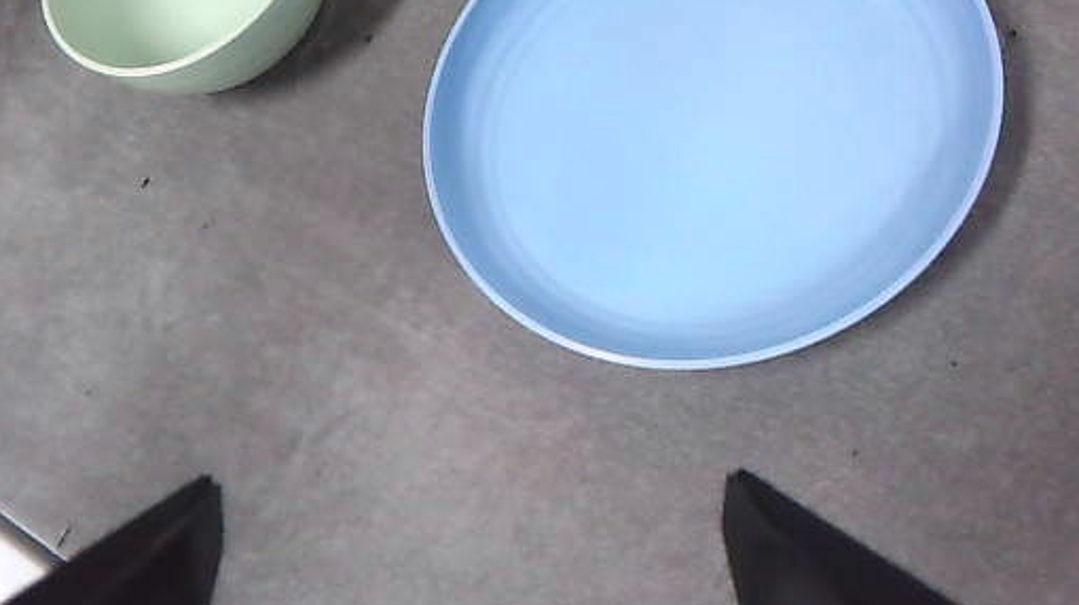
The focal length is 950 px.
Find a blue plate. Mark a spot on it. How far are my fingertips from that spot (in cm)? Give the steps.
Where the fingertips would meet: pixel (479, 505), depth ≈ 12.3 cm
Blue plate: pixel (716, 98), depth ≈ 35.9 cm
Ahead = object depth - fingertip depth = 35.9 - 12.3 = 23.6 cm
Right of the fingertips ≈ 9.1 cm
Down from the fingertips ≈ -9.7 cm
Total distance = sqrt(ahead^2 + right^2 + down^2) = sqrt(23.6^2 + 9.1^2 + (-9.7)^2) = 27.1 cm
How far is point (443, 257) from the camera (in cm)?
37.9
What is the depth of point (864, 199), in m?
0.328
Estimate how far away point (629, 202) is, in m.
0.356
